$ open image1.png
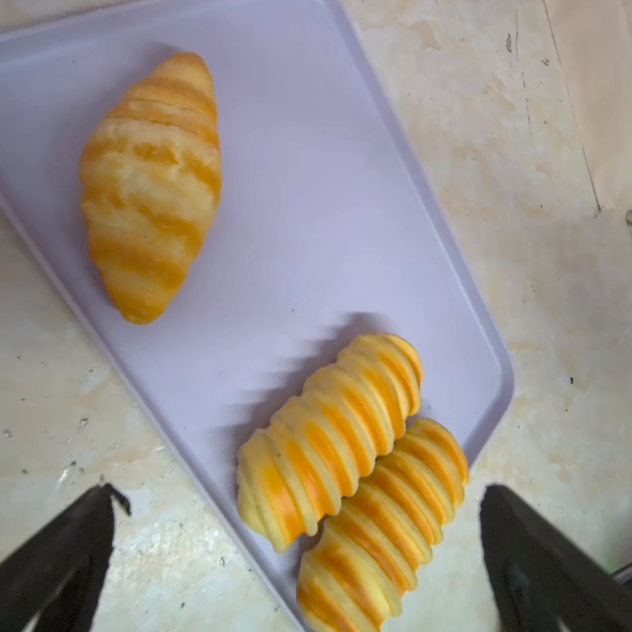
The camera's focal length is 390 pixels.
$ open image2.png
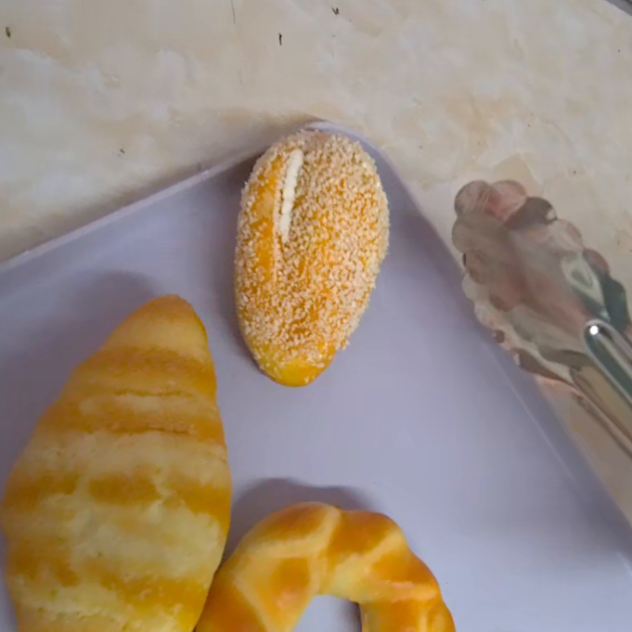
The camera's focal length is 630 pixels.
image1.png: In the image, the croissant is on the left.
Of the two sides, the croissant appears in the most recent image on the left.
